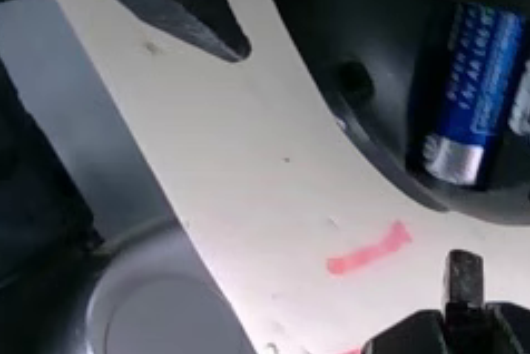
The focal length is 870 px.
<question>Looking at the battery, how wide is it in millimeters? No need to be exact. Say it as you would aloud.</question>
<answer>ten millimetres</answer>
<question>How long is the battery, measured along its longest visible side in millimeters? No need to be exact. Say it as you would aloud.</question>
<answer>thirty-one millimetres</answer>
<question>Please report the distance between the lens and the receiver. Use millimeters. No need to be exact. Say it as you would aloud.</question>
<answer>one hundred millimetres</answer>
